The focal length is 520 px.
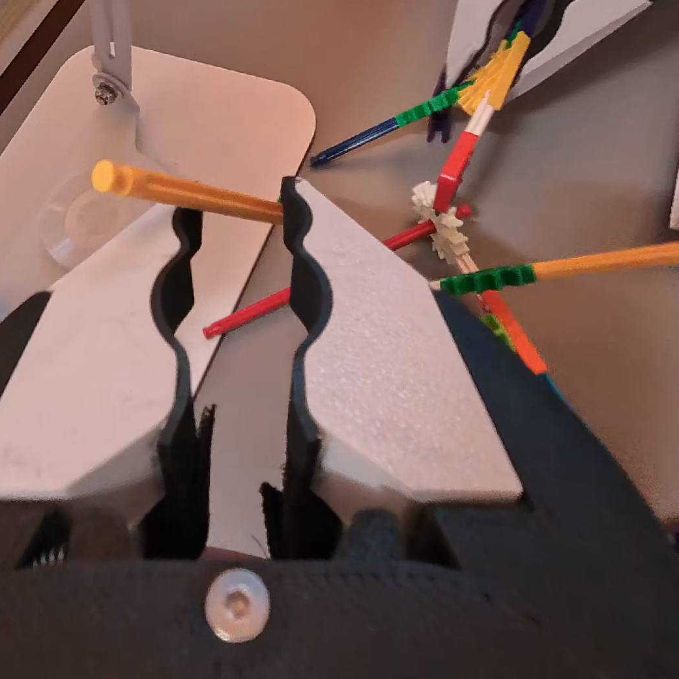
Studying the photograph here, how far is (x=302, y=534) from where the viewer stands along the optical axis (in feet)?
0.744

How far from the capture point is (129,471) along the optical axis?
0.068 m

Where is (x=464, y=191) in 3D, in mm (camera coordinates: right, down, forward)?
(58, -75, 263)

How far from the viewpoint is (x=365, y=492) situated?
7.3cm

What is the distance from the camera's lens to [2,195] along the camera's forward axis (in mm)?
255

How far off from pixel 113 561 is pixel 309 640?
0.021m

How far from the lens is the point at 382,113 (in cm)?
27.3

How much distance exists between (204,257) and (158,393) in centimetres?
18.8

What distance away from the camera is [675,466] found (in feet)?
0.778

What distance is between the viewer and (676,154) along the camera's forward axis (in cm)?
26.8

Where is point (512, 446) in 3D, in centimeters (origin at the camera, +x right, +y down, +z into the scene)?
(2.1, 1.2, 7.7)

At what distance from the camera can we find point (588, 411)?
24.1cm

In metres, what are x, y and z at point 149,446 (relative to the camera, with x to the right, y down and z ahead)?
(-0.025, 0.013, 0.069)

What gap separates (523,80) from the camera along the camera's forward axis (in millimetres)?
219
